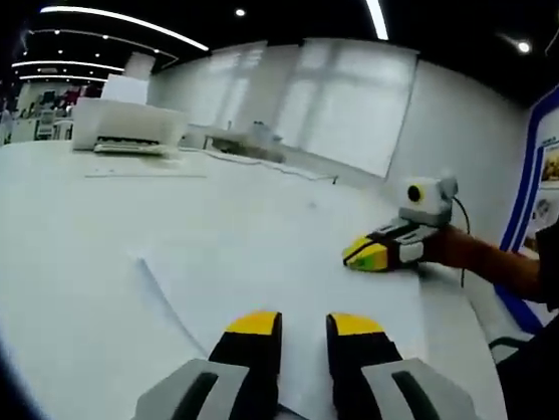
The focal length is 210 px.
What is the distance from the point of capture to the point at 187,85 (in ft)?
12.622

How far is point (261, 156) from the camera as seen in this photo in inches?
97.30

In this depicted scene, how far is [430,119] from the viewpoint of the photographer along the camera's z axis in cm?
176.0

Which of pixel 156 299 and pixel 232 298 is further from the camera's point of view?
pixel 232 298

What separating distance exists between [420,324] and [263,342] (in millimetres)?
160

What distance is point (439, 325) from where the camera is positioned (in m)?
0.143

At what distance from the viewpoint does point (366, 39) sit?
198.6 centimetres

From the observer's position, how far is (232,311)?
0.122 metres

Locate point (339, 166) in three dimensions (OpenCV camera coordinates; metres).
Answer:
(0.701, -0.517, 2.384)

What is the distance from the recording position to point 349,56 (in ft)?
7.119

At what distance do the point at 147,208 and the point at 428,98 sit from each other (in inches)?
106.28

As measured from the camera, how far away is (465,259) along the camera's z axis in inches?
8.66

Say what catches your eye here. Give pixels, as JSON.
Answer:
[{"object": "cable", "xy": [246, 162]}, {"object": "white table", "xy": [51, 235]}, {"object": "white printer", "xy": [126, 125]}]

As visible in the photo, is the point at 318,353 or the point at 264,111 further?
the point at 264,111

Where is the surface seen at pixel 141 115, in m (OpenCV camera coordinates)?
(-0.431, -0.288, 0.498)

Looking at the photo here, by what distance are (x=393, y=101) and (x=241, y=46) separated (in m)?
2.984

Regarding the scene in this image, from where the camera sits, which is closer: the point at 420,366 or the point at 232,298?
the point at 420,366

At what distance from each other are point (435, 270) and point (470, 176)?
2.207 m
